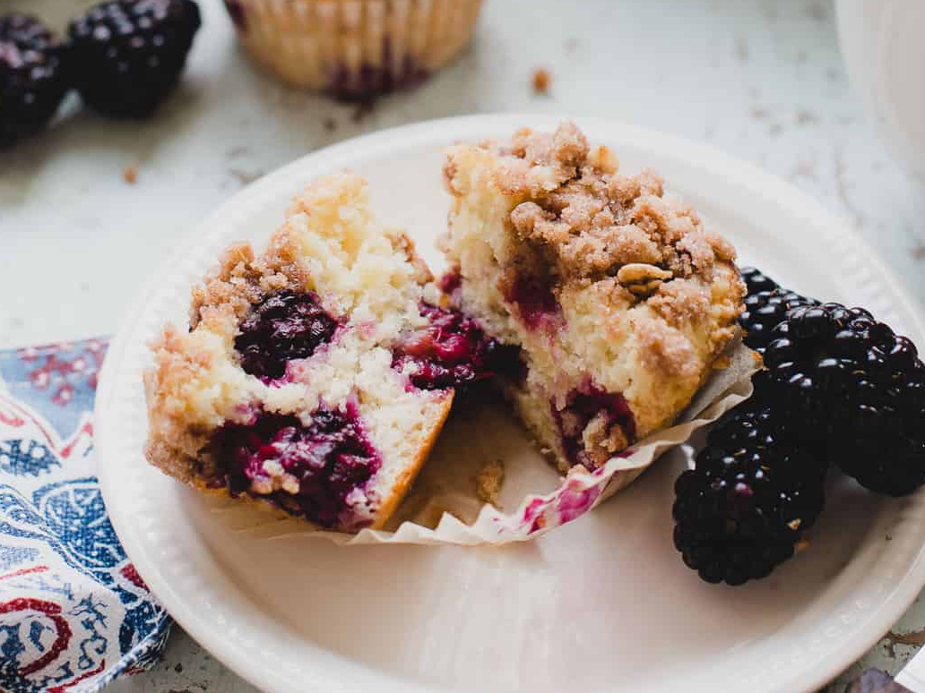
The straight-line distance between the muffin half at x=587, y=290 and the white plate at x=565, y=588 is 0.058 metres.
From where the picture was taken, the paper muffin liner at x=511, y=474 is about 0.489 metres away.
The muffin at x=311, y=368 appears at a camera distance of 0.474 metres.
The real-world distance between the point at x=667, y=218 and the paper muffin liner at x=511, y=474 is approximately 0.061 metres.
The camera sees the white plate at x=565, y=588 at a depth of 0.471 metres.
